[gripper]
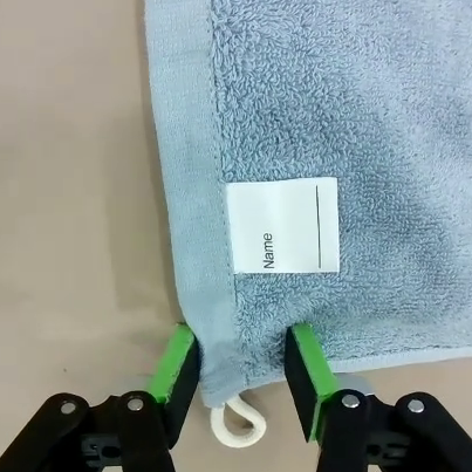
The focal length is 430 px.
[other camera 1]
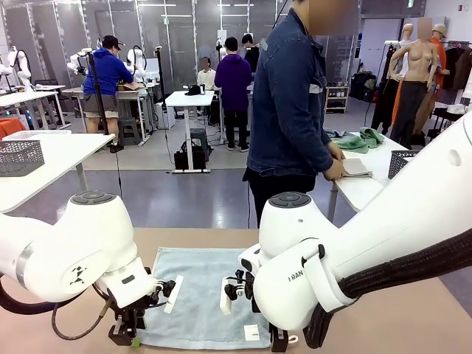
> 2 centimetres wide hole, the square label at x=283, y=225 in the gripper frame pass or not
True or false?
False.
